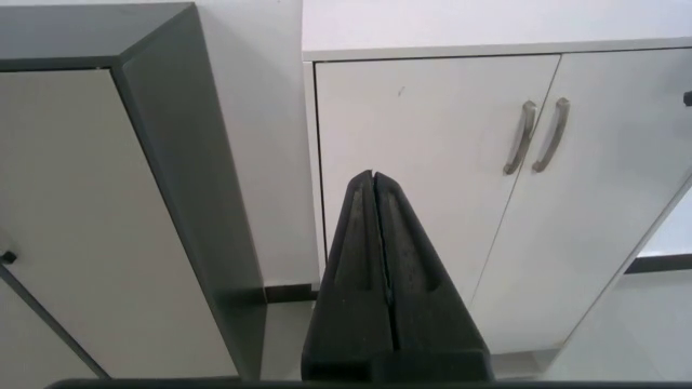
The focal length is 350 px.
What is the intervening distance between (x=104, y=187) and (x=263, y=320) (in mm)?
465

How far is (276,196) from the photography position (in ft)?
1.872

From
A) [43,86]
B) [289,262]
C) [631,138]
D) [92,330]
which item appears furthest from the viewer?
[289,262]

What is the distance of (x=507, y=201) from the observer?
34.7 cm

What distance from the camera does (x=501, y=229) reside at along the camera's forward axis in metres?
0.372

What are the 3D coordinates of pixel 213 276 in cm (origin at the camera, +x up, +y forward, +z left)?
(-9.2, 42.4, 15.9)

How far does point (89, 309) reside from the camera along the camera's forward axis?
404mm

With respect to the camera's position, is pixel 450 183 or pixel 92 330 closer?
pixel 450 183

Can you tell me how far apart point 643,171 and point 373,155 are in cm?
27.1

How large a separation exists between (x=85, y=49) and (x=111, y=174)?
9.8 centimetres

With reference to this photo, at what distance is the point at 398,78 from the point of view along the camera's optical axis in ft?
0.834

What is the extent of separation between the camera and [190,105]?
0.364m

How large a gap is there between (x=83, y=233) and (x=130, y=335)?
0.595 feet

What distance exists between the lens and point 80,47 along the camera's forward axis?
0.830 ft

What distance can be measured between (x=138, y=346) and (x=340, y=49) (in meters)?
0.458

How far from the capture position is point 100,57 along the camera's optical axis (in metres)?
0.236

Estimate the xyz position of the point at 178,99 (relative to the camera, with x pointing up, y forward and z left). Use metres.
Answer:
(0.096, 0.337, 0.160)

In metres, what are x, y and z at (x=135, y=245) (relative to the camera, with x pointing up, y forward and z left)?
(-0.045, 0.347, 0.207)

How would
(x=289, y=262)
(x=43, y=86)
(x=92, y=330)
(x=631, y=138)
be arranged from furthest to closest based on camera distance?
(x=289, y=262)
(x=92, y=330)
(x=631, y=138)
(x=43, y=86)

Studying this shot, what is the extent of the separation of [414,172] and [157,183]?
0.223 metres

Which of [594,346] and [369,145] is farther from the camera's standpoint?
[594,346]

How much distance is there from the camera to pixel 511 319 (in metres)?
0.504

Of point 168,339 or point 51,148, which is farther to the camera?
point 168,339
